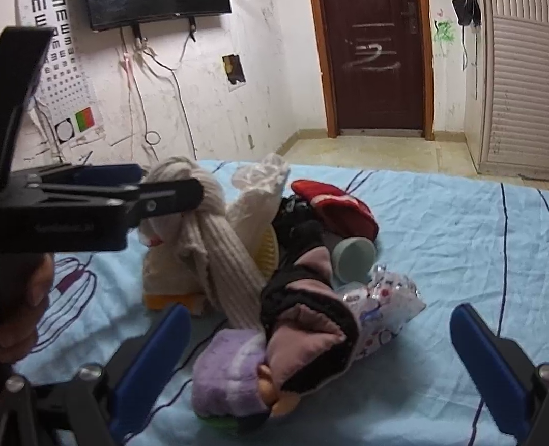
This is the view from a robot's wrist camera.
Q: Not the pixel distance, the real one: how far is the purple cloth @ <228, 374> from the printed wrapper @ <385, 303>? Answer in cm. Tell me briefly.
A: Straight line: 8.3 centimetres.
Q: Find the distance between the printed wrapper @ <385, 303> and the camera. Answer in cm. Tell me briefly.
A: Close to 14.2 centimetres.
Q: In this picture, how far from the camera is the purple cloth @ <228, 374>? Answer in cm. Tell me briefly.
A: I'd estimate 13.3 centimetres.
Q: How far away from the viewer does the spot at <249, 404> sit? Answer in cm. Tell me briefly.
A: Around 12.3 centimetres.
